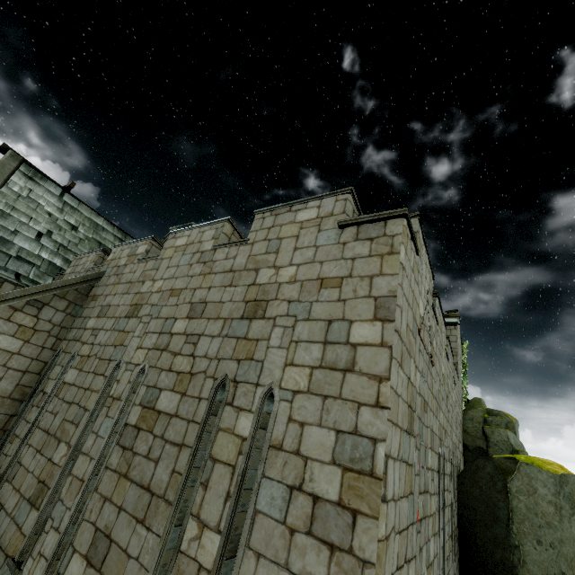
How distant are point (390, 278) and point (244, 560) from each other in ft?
12.6

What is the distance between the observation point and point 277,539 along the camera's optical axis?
10.4ft

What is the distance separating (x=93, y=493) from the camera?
483cm

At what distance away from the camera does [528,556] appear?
7.91 meters

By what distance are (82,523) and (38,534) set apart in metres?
1.16

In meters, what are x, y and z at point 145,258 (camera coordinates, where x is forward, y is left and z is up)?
(8.39, 4.13, 0.85)

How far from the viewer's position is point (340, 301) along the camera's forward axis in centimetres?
432

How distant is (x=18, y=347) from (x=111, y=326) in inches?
108

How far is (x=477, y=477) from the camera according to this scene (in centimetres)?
995

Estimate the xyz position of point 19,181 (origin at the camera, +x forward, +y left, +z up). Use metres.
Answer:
(12.62, 11.78, 4.64)

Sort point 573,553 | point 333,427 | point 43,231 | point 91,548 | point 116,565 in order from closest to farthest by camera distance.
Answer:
point 333,427, point 116,565, point 91,548, point 573,553, point 43,231

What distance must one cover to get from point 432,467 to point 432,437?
56 centimetres

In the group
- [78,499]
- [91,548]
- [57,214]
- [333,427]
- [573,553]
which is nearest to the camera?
[333,427]

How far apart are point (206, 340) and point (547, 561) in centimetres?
1103

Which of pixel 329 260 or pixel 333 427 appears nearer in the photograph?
pixel 333 427

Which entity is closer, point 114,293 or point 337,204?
point 337,204

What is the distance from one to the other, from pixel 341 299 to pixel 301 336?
2.71 feet

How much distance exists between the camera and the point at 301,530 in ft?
10.1

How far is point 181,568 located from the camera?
11.6ft

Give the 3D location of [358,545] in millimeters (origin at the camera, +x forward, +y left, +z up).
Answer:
(2797, -686, -2513)

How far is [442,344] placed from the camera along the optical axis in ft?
27.8

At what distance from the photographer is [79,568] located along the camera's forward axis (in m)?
4.25
